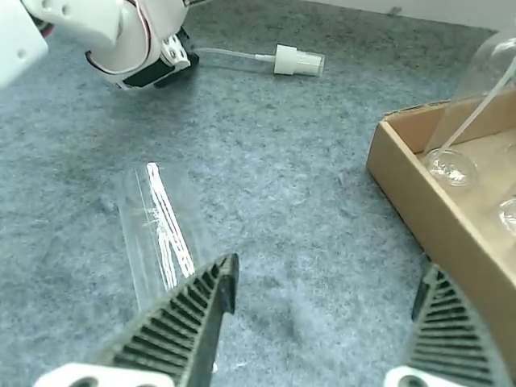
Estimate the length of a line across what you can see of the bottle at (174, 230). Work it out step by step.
Real span ≈ 4.6 cm
Edge pixels: (125, 241), (204, 224)
Span in pixels = √((204 − 125)² + (241 − 224)²) = 81 px
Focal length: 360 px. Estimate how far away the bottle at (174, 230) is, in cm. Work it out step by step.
Depth = focal length × real span / span in pixels = 360 × 4.6 / 81 = 20.4 cm
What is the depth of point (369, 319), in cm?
18.8
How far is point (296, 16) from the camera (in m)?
0.379
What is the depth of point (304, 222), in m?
0.223
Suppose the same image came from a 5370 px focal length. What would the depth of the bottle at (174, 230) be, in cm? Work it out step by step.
Depth = focal length × real span / span in pixels = 5370 × 4.6 / 81 = 305.0 cm
